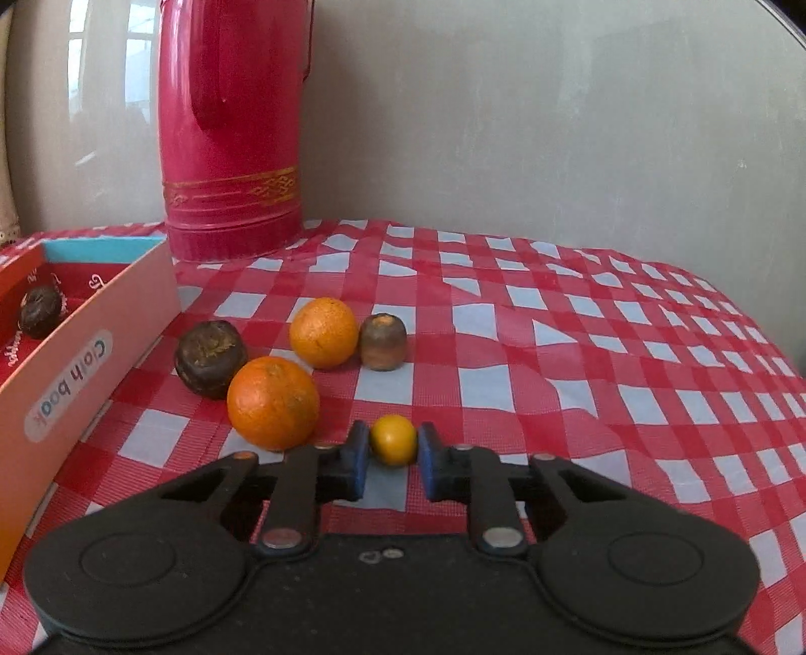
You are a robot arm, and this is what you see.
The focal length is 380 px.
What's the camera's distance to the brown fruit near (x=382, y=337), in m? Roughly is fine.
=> 0.20
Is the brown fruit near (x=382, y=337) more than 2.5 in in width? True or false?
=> false
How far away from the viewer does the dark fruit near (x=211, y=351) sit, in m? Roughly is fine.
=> 0.17
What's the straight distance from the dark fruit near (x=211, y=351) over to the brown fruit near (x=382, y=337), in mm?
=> 90
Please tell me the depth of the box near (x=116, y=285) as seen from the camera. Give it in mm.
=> 161
